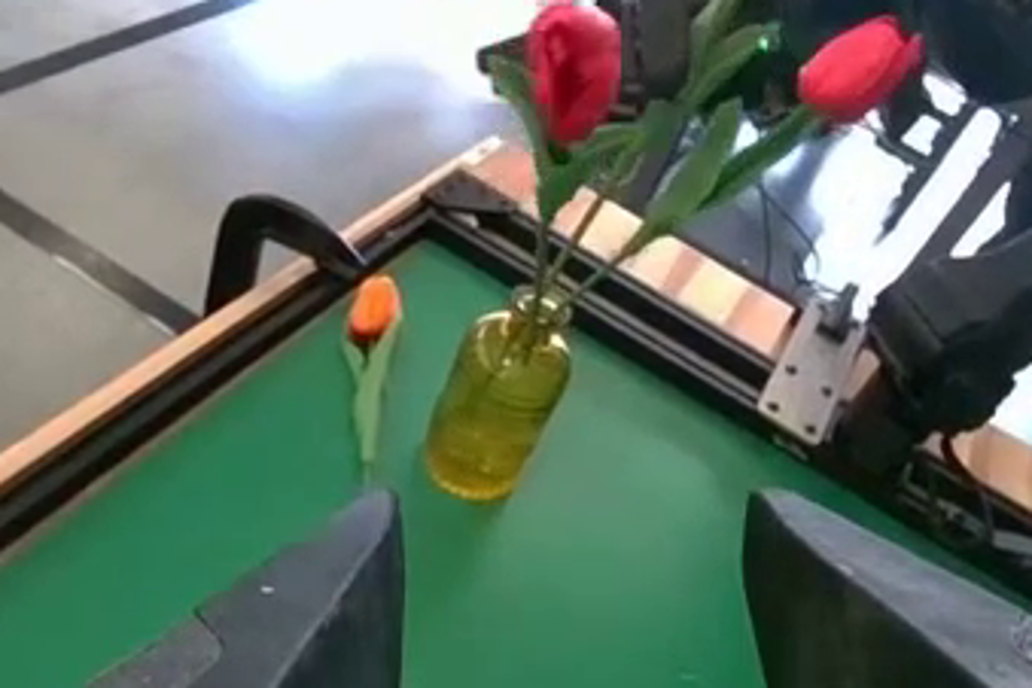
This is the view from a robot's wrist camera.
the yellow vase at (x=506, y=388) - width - 6 centimetres
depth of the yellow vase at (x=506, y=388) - 53 centimetres
